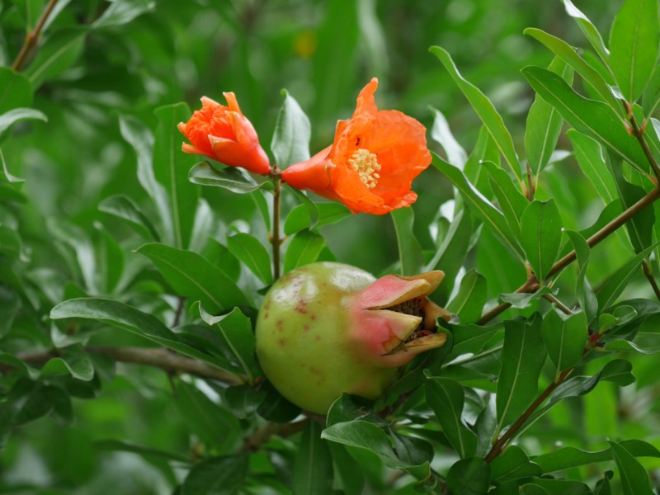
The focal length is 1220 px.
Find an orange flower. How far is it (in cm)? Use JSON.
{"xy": [366, 160], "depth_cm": 44.9}
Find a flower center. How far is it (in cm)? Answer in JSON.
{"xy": [365, 167], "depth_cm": 44.9}
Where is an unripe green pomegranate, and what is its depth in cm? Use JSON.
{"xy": [344, 332], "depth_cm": 43.2}
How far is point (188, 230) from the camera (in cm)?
52.6
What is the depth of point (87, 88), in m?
0.662
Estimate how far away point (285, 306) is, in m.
0.441
